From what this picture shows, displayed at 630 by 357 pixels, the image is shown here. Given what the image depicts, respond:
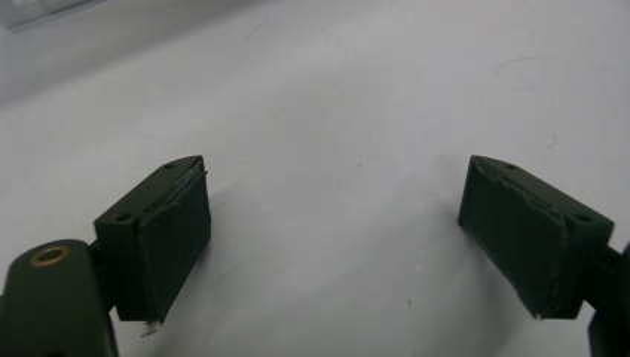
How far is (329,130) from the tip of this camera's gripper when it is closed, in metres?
0.02

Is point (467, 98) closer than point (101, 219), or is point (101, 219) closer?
point (101, 219)

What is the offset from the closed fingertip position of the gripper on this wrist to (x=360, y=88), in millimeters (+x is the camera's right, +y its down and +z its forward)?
(8, -38, 18)

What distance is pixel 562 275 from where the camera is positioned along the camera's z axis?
62 millimetres

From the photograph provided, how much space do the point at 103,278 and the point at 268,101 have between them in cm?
8.4

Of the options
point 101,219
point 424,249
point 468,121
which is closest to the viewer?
point 101,219

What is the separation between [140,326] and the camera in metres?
0.09

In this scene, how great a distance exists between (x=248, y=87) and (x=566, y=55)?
137mm

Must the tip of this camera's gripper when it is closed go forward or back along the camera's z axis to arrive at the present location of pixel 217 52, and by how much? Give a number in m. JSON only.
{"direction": "forward", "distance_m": 0.025}

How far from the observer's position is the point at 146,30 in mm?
142

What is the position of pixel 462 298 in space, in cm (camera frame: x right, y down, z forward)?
(4.4, 3.6, 9.6)

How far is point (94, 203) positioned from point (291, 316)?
0.250 ft

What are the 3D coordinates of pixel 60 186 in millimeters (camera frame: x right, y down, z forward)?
(-88, 3, 110)

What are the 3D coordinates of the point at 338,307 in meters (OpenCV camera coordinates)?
(0.007, 0.038, 0.095)

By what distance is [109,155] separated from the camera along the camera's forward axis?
116 millimetres

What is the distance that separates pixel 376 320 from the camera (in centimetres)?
9.3

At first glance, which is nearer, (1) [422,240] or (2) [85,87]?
(1) [422,240]

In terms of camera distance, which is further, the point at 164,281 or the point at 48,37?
the point at 48,37

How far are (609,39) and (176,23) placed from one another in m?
0.19

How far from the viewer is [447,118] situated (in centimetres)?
12.4

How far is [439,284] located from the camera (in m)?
0.10

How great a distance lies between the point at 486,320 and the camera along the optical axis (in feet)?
0.31

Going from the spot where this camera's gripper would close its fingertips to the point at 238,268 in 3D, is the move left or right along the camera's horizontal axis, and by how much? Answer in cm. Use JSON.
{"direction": "left", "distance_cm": 3.3}

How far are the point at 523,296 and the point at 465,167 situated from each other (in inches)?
2.15

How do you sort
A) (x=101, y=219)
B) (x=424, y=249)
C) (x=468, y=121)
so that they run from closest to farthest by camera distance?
(x=101, y=219)
(x=424, y=249)
(x=468, y=121)

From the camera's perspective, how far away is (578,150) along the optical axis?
11.9 cm

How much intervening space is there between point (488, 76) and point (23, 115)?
18.5cm
